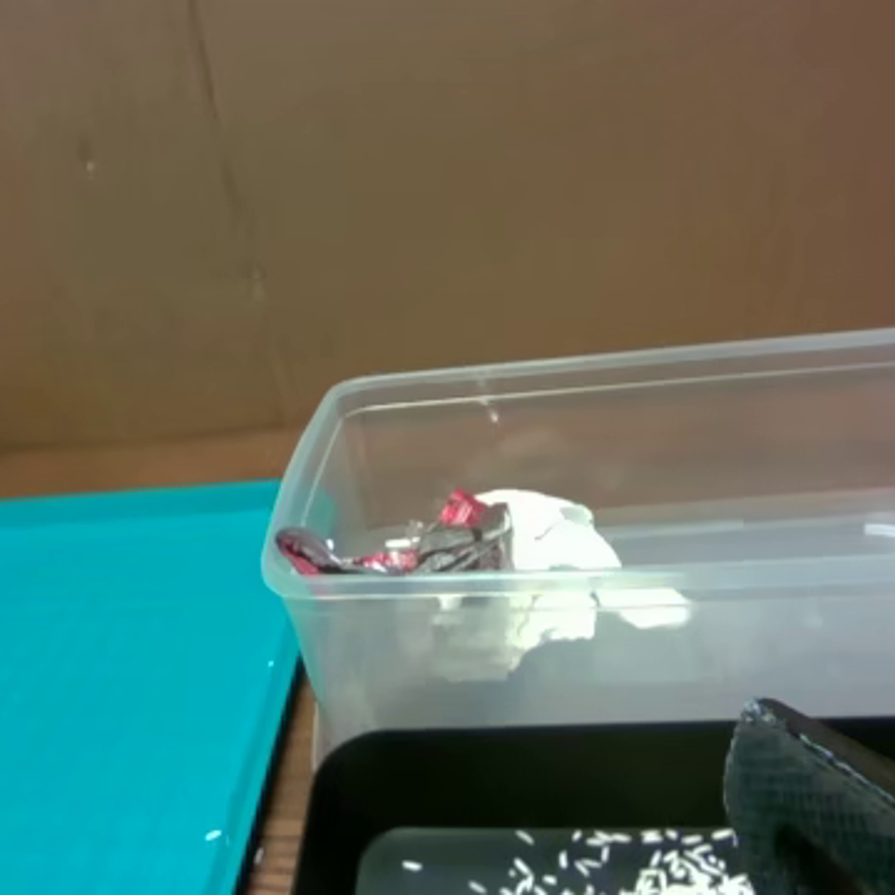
1. How far forward of the tool tip is the teal tray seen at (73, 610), along the tool axis? In millimeters, please. Digits only.
304
2. On which side, left or right, of the fingers is the teal tray?
left
